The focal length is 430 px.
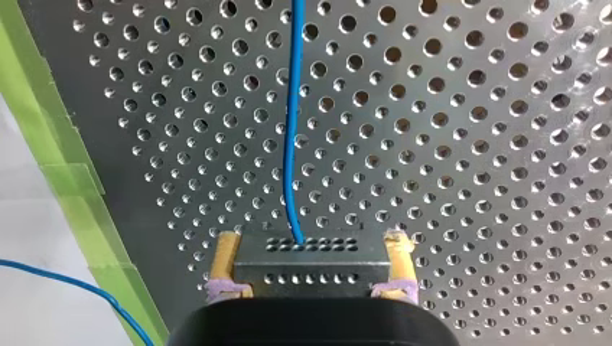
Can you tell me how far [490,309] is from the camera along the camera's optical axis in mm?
305

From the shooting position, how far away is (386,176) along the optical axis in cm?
26.6

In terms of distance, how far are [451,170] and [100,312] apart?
0.318 metres

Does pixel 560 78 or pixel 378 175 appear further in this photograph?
pixel 378 175

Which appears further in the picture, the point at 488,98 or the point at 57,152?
the point at 57,152

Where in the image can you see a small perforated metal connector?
(311, 264)

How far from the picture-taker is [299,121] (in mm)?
256

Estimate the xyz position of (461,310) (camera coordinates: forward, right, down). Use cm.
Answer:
(31.0, 10.9, 8.9)

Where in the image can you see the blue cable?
(290,130)

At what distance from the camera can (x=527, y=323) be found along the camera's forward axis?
30.7 centimetres

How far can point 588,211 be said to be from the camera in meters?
0.255

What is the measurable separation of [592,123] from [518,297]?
13.2 cm

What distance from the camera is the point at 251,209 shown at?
0.295 meters

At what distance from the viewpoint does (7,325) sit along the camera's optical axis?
42.3cm

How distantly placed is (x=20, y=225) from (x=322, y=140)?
0.842 ft

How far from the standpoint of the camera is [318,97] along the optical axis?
0.246 metres

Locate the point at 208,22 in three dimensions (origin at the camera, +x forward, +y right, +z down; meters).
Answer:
(0.235, -0.054, -0.088)

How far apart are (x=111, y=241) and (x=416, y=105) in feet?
0.804

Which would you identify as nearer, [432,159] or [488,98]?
[488,98]
